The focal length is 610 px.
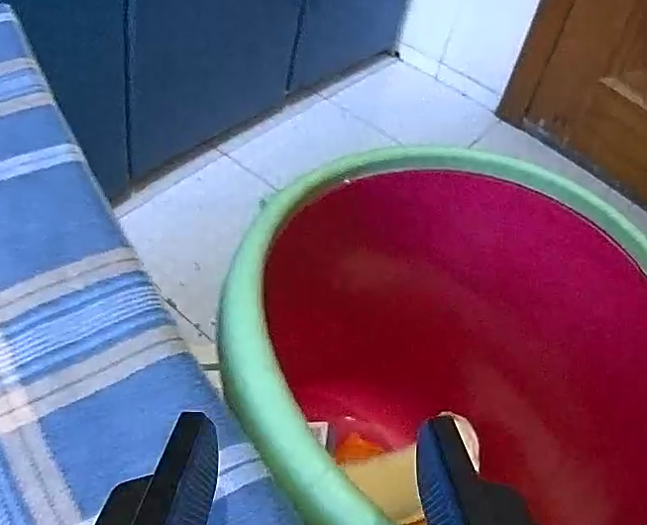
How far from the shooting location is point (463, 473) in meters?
0.097

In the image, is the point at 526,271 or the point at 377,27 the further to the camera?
the point at 377,27

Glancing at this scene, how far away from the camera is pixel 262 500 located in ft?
0.524

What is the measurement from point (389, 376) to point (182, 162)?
2.417ft

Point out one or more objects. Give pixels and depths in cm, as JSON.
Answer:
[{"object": "wooden door", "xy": [633, 20], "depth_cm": 102.0}]

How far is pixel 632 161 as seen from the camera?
1.186m

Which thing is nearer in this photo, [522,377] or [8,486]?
[8,486]

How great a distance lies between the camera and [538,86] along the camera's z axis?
123.8 centimetres

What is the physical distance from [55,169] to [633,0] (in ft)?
3.760

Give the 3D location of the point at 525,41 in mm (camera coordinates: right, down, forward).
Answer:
(429, -471, 1191)

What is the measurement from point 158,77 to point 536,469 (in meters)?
0.730

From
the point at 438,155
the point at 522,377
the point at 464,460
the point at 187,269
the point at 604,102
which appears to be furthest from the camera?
the point at 604,102

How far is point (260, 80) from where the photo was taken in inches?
42.09

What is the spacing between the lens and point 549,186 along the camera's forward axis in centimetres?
32.3

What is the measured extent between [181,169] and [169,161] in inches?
1.27

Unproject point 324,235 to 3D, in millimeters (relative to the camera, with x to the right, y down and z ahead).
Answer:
(0, -14, 305)

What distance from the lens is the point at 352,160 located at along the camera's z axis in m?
0.295

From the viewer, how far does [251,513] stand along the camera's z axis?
157mm
